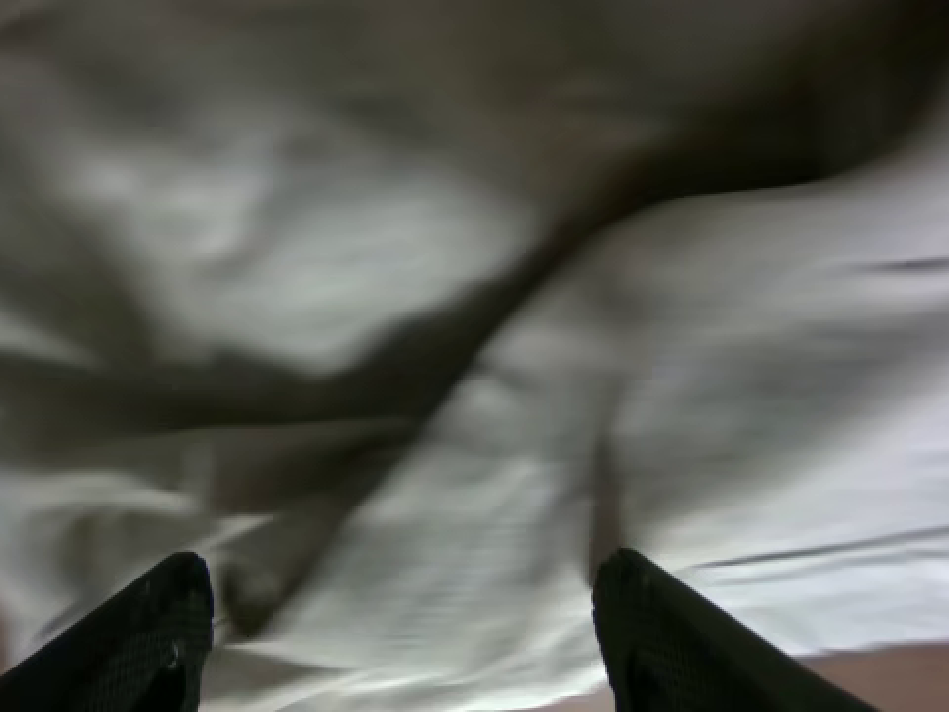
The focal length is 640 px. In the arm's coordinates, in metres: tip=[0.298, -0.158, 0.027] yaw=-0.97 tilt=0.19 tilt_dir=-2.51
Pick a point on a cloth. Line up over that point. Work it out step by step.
Cloth: at (384, 297)
Spot straight below the gripper: (398, 439)
Error right in the image ≈ -0.002 m
Error up in the image ≈ 0.028 m
Image right, in the arm's axes = (cos(yaw), sin(yaw)) = (cos(-0.97), sin(-0.97)) = (0.565, -0.825)
Image up, in the arm's axes = (-sin(yaw), cos(yaw)) = (0.825, 0.565)
Move = error right × image right + error up × image up = -0.002 × (0.565, -0.825) + 0.028 × (0.825, 0.565) = (0.022, 0.017) m
Goal = tip + move = (0.298, -0.158) + (0.022, 0.017) = (0.320, -0.141) m
Distance to move = √(0.022² + 0.017²) = 0.028 m
Already lined up (within 0.02 m)? 0.028 ≥ 0.02, so no
